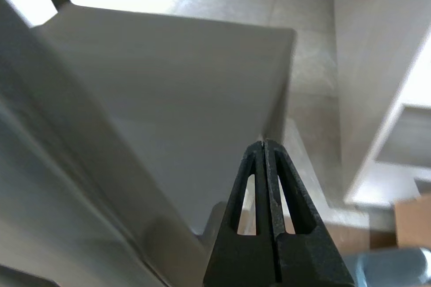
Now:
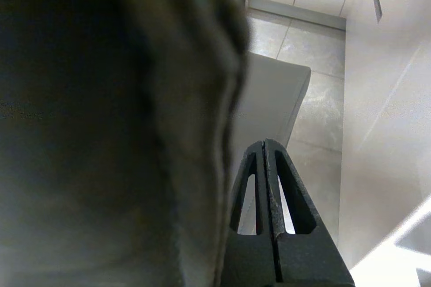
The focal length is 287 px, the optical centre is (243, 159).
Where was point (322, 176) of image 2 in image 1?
[324, 121]
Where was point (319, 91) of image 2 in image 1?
[313, 46]
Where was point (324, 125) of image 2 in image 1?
[321, 76]
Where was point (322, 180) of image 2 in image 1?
[324, 124]
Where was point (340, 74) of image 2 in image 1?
[331, 28]
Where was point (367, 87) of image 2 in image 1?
[355, 29]
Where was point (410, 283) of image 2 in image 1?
[409, 191]
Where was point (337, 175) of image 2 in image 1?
[338, 118]
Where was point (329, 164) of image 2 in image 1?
[330, 110]
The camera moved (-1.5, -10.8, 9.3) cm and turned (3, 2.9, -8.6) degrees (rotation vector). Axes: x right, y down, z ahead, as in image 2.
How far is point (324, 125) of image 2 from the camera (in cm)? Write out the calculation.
In image 1: (321, 76)
Lens distortion: small
With the camera's turn undone = (321, 76) rotated by (-3, -2.9, 8.6) degrees = (315, 104)
Disparity in y = 104 - 125 = -21 px
Pixels from centre = 104 - 159 = -55 px
Depth = (focal length * move down - pixels from centre * move ahead) / disparity = (287 * (-10.8) - (-55) * 9.3) / (-21) = (-3099.6 - (-511.5)) / (-21) = -2588.1 / (-21) = 123.2 cm
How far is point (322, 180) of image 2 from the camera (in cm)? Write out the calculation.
In image 1: (324, 124)
Lens distortion: small
With the camera's turn undone = (324, 124) rotated by (-3, -2.9, 8.6) degrees = (311, 151)
Disparity in y = 151 - 180 = -29 px
Pixels from centre = 151 - 159 = -8 px
Depth = (focal length * move down - pixels from centre * move ahead) / disparity = (287 * (-10.8) - (-8) * 9.3) / (-29) = (-3099.6 - (-74.4)) / (-29) = -3025.2 / (-29) = 104.3 cm
